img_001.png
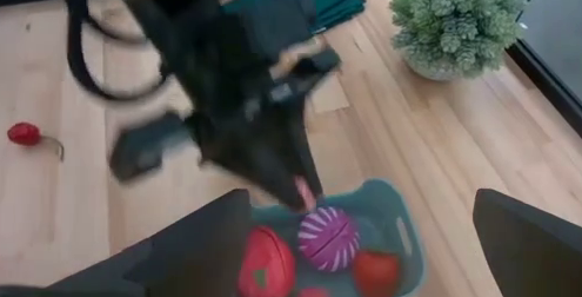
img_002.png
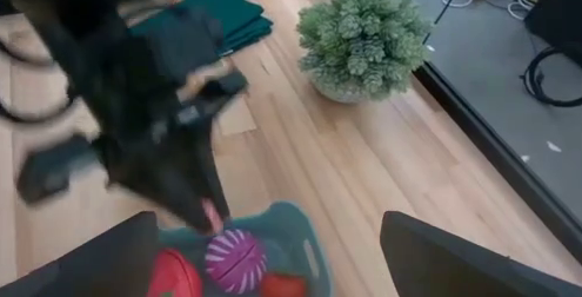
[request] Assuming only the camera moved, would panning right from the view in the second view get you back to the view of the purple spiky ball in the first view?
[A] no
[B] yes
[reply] A
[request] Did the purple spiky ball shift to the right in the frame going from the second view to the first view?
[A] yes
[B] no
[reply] A
